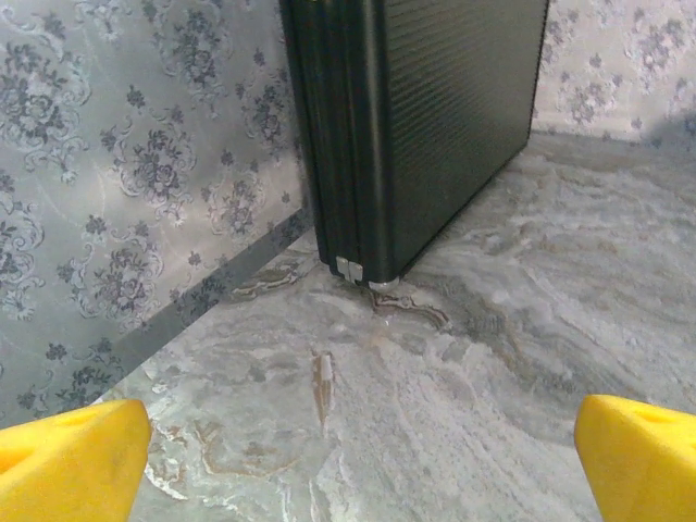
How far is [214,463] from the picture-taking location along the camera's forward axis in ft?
0.72

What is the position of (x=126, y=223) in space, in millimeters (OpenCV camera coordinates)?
(-159, -27, 297)

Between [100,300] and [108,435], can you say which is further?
[100,300]

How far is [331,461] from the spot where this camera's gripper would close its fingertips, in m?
0.14

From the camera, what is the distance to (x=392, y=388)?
24.8 centimetres

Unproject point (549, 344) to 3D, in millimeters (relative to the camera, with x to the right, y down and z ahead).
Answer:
(122, 51, 263)

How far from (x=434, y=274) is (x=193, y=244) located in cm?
19.7

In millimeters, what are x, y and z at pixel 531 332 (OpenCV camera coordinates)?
(114, 45, 273)

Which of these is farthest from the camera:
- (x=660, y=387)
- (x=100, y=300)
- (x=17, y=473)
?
(x=100, y=300)

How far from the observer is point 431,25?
240mm

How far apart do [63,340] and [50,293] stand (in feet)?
0.12

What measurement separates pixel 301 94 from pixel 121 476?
206 mm

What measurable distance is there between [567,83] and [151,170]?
47.7 centimetres

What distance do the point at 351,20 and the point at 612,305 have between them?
0.24 m

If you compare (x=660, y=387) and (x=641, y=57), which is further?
(x=641, y=57)

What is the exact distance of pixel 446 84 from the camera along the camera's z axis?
0.904 feet

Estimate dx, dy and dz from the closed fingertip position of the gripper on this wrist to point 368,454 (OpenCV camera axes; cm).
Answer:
(0.6, 6.3, 12.4)

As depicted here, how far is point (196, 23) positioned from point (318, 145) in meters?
0.14

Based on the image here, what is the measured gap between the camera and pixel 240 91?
1.146 ft

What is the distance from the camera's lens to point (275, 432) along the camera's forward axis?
23.2cm

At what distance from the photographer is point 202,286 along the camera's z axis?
1.213 feet

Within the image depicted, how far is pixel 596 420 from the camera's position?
0.09 meters

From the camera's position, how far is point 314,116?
0.24 m

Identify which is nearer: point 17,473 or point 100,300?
point 17,473

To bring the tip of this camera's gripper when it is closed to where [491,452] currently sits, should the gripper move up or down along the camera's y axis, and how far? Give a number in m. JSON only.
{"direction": "down", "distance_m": 0.060}

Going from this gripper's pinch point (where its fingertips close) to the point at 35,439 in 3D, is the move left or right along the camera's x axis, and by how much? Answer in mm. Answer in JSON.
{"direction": "left", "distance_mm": 55}

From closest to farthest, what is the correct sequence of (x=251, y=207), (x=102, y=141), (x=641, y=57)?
(x=102, y=141)
(x=251, y=207)
(x=641, y=57)
